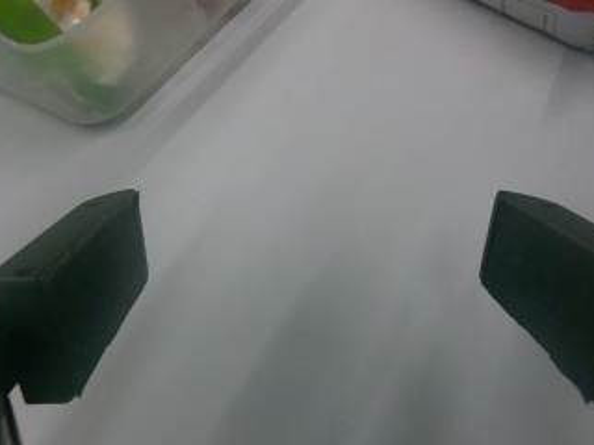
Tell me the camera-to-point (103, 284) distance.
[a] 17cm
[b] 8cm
[b]
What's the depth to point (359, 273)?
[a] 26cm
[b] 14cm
[b]
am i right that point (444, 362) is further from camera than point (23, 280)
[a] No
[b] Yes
[b]
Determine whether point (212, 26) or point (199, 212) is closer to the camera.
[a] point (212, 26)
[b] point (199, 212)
[b]
